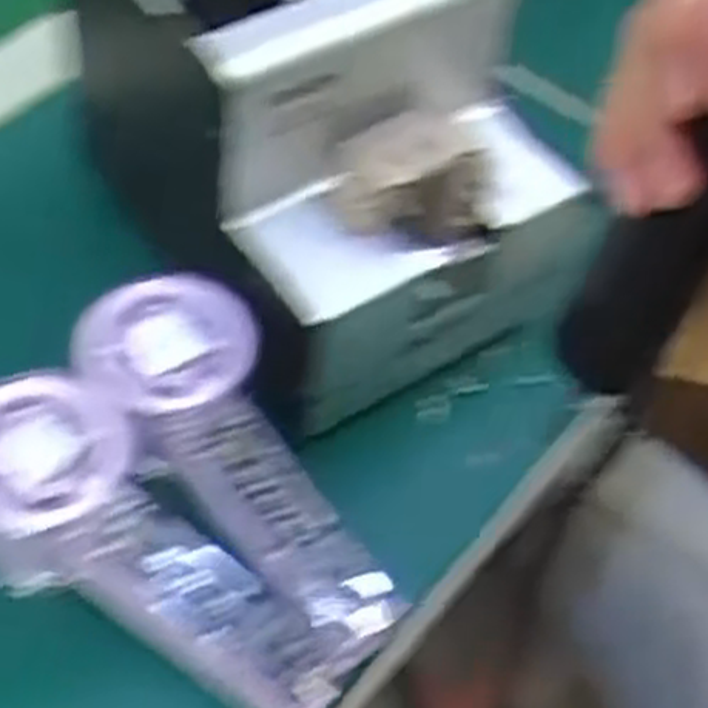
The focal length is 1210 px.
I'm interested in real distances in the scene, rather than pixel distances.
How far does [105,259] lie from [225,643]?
0.205 meters

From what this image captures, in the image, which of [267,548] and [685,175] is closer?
[685,175]

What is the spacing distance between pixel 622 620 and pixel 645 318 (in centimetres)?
38.9

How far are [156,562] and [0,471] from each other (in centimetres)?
5.8

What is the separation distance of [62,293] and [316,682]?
0.225m

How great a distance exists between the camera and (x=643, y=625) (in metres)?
0.682

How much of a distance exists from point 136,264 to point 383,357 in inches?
5.02

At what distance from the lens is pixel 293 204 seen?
1.418ft

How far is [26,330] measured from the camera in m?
0.527

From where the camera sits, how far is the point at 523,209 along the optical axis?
44.6cm

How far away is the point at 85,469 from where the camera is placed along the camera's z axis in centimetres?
39.2

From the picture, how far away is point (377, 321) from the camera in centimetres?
43.0

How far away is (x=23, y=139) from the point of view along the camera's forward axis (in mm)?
512

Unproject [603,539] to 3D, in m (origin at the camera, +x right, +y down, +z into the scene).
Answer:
(0.139, 0.103, 0.693)

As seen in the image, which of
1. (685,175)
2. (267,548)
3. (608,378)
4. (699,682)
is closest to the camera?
(685,175)

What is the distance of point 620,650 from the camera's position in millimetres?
695

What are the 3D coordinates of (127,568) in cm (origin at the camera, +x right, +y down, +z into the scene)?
(-7.3, 6.8, 39.0)

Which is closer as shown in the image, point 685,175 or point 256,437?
point 685,175

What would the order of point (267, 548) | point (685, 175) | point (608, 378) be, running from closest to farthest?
point (685, 175), point (608, 378), point (267, 548)

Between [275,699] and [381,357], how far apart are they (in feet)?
0.429

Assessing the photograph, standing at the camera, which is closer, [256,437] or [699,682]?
[256,437]

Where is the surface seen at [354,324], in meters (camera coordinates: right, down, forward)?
(0.000, -0.010, 0.421)

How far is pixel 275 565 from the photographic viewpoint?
0.403 m
